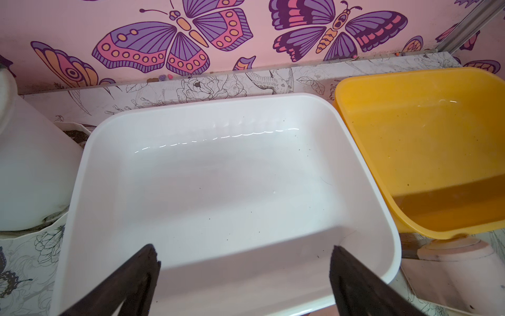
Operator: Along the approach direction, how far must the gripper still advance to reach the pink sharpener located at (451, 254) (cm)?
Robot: about 6.0 centimeters
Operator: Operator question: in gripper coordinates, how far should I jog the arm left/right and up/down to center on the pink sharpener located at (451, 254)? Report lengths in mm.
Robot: right by 219 millimeters; down by 84 millimeters
